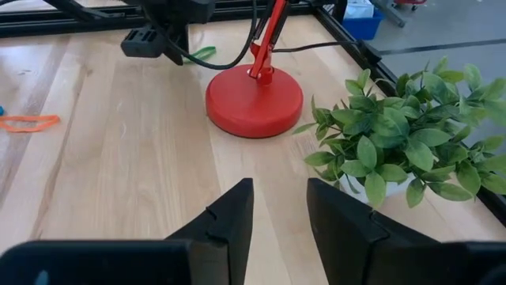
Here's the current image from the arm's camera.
Robot, how far are your fingertips from the plant at pixel (392, 137)? In inches, please. A rough figure will do. Say it as you would aloud.
Five inches

